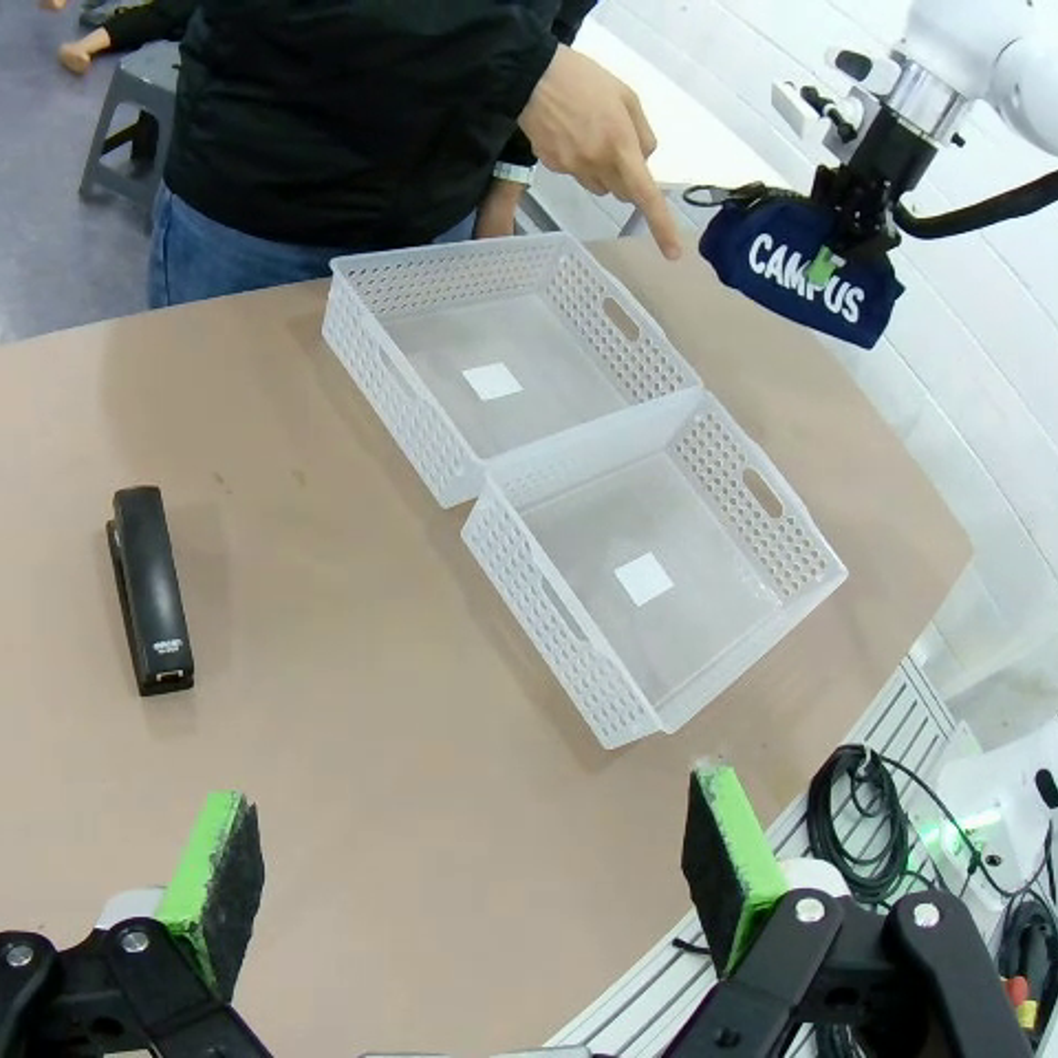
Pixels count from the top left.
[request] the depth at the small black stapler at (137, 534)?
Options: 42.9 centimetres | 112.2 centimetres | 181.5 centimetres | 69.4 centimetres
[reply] 42.9 centimetres
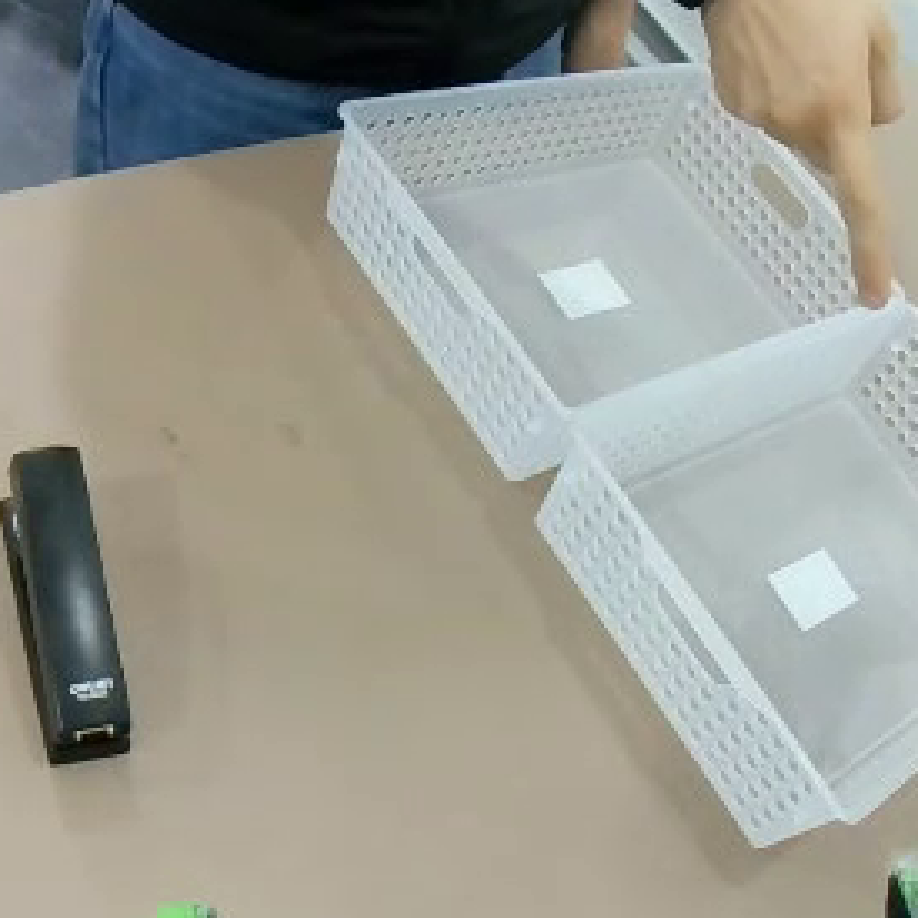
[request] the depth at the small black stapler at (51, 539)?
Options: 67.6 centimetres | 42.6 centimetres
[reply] 42.6 centimetres
